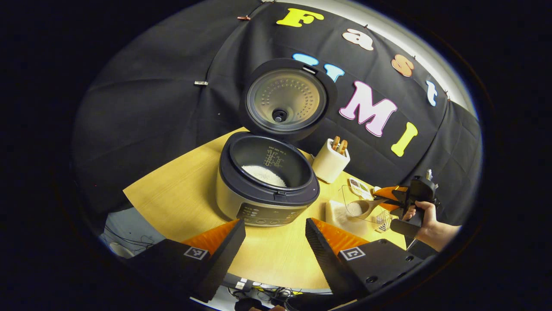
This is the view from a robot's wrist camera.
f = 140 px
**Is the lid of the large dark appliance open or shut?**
The lid is open.

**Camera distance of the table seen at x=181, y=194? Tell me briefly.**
27.8 centimetres.

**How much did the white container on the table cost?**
The photo doesn't show what the white container cost, so I can't tell.

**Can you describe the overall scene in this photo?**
A fisheye view shows a dark kitchen appliance on a light wooden table, with a white container and a few small items beside it. Orange-tipped gripper jaws reach in from the bottom, and a hand holds another orange-tipped tool at the right. Behind the table hangs black fabric decorated with colourful letters.

